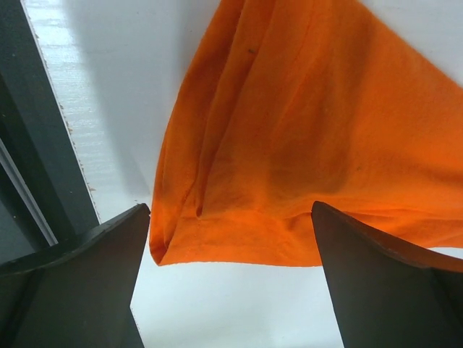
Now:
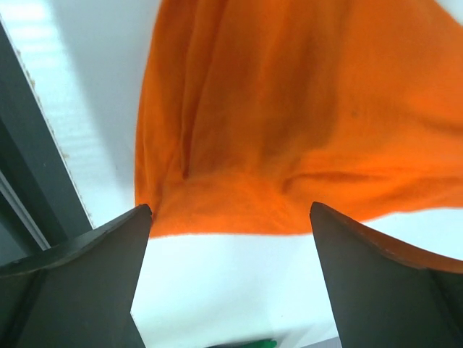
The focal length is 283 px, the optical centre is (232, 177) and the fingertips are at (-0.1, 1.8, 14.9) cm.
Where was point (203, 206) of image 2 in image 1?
[213, 238]
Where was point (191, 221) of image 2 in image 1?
[201, 250]
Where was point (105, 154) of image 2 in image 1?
[127, 189]
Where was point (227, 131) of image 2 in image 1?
[240, 177]
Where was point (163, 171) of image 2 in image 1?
[178, 206]
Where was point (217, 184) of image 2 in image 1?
[227, 220]
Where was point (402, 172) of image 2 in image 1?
[406, 214]
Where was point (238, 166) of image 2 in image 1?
[248, 205]
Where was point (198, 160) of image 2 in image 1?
[212, 201]
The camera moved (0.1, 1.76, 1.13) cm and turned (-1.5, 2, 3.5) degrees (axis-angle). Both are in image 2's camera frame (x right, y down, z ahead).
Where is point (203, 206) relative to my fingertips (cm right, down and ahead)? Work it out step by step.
Same point in image 1: (213, 238)
Lens distortion: small
With the camera's turn undone = (213, 238) rotated by (1.5, -2, -3.5) degrees = (207, 232)
Parallax in y = 232 - 206 = 26 px
Pixels from centre = 232 - 177 = 55 px
Depth = (focal length × move down - pixels from centre × move ahead) / parallax = (283 × 1.76 - 55 × 1.13) / 26 = (498.08 - 62.15) / 26 = 435.93 / 26 = 16.8 cm
Right of the camera = (x - centre x) × depth / focal length = (203 - 232) × 16.8 / 283 = -1.7 cm
Down from the camera = (y - centre y) × depth / focal length = (206 - 177) × 16.8 / 283 = 1.7 cm
Offset = (right, down, depth) - fingertips = (-1.7, 1.7, 16.8) - (-0.1, 1.8, 14.9) = (-1.6, -0.1, 1.9) cm
Between the fingers? maybe
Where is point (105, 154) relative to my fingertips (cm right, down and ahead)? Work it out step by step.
Same point in image 1: (127, 189)
Lens distortion: small
With the camera's turn undone = (127, 189) rotated by (1.5, -2, -3.5) degrees = (116, 188)
Parallax in y = 188 - 154 = 34 px
Pixels from centre = 188 - 177 = 11 px
Depth = (focal length × move down - pixels from centre × move ahead) / parallax = (283 × 1.76 - 11 × 1.13) / 34 = (498.08 - 12.43) / 34 = 485.65 / 34 = 14.3 cm
Right of the camera = (x - centre x) × depth / focal length = (105 - 232) × 14.3 / 283 = -6.4 cm
Down from the camera = (y - centre y) × depth / focal length = (154 - 177) × 14.3 / 283 = -1.2 cm
Offset = (right, down, depth) - fingertips = (-6.4, -1.2, 14.3) - (-0.1, 1.8, 14.9) = (-6.3, -3.0, -0.6) cm
Between the fingers? no
